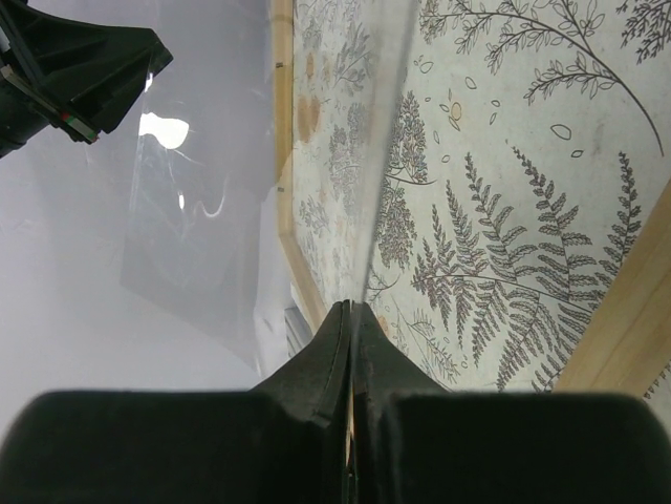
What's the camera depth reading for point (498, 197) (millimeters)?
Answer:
169 mm.
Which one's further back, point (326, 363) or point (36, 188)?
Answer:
Point (36, 188).
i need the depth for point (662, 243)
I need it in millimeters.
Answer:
96 mm.
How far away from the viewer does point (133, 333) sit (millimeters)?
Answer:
602 mm.
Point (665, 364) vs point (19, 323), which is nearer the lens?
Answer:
Point (665, 364).
